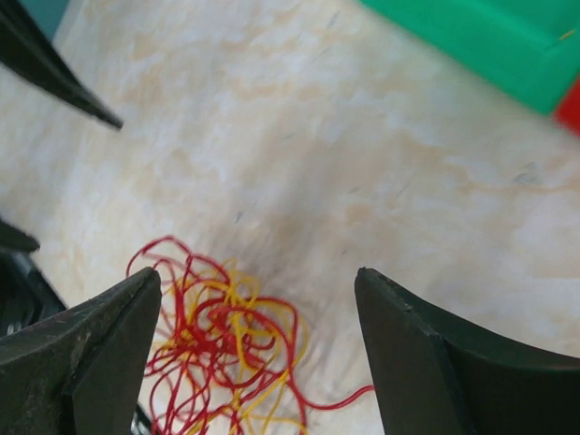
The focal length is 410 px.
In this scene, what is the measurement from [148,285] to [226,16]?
259 millimetres

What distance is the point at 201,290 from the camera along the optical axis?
0.288m

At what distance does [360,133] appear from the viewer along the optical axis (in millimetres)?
247

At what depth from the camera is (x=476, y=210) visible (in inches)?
8.26

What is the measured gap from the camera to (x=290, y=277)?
0.840 feet

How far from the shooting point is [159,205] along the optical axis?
0.322 metres

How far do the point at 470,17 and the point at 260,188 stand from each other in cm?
15.4

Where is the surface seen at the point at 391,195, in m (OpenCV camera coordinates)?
(0.057, -0.012, 0.232)

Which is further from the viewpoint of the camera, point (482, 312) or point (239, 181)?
point (239, 181)

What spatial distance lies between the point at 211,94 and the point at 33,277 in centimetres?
26.6

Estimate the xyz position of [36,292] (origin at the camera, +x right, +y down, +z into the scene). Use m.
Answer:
(-0.252, 0.075, 0.388)

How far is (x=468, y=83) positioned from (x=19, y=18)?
227mm

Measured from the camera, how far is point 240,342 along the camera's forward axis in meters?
0.242

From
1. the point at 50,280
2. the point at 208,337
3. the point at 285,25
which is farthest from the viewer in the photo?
the point at 50,280

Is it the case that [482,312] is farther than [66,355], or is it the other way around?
[482,312]

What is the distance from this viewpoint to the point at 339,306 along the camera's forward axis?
0.238 metres

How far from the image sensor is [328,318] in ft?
0.786

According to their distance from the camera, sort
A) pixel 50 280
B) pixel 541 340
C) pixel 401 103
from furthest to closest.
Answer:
pixel 50 280 > pixel 401 103 > pixel 541 340

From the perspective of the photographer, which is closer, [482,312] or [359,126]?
[482,312]

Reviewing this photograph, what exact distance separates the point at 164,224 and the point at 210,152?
0.069 meters

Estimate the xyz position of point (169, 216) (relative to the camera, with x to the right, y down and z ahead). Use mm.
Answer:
(-95, -1, 315)

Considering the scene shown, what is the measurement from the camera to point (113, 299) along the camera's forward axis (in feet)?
0.344

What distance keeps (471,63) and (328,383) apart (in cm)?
18.4
